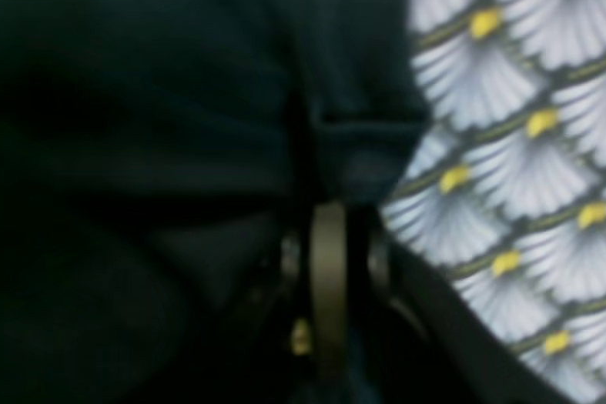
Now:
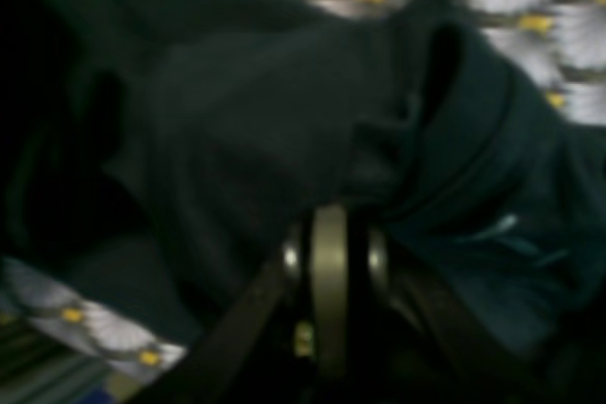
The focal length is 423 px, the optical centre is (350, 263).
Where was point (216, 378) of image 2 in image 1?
on the gripper
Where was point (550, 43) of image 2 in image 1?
out of view
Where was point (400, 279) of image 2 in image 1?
on the gripper
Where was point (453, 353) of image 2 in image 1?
on the gripper
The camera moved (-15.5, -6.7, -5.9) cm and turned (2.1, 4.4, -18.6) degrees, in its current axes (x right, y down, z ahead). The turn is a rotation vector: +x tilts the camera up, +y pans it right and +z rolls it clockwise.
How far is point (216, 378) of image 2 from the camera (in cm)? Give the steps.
Same point in image 1: it moves with the camera, so can't triangulate
Estimated depth ≈ 6.3 cm
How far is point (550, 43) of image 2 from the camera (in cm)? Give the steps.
Same point in image 1: out of view, so can't triangulate
Estimated depth ≈ 15.3 cm
